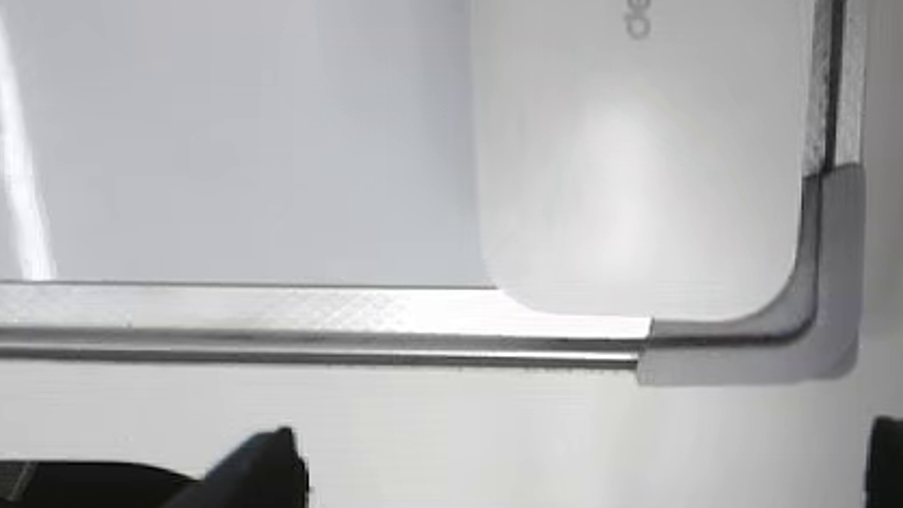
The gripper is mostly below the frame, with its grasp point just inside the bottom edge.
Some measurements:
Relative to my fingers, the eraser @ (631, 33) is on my right.
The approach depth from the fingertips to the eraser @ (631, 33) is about 4.4in.
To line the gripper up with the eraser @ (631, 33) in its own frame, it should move 0.5in to the right and 1.2in up.
